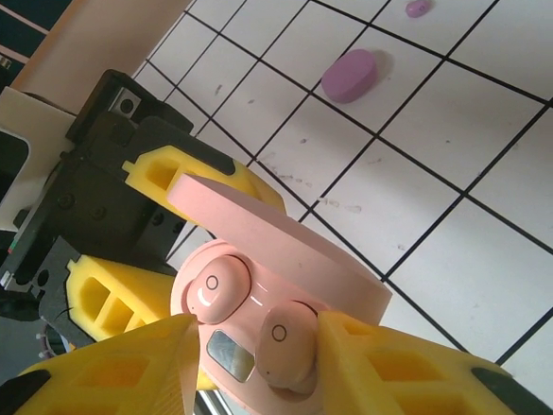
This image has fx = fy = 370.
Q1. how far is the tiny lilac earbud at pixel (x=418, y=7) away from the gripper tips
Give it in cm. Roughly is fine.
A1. 41 centimetres

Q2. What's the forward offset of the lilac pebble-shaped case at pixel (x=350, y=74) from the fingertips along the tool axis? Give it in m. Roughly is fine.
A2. 0.33 metres

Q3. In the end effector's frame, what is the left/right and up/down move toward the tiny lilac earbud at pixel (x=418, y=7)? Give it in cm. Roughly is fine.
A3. 17 centimetres to the right / 7 centimetres up

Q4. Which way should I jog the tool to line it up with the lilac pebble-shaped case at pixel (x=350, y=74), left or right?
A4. right

